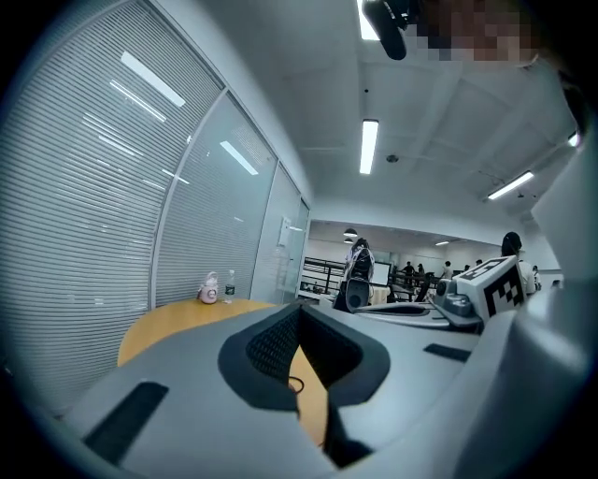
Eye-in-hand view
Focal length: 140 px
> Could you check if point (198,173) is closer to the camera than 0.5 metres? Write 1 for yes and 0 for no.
0
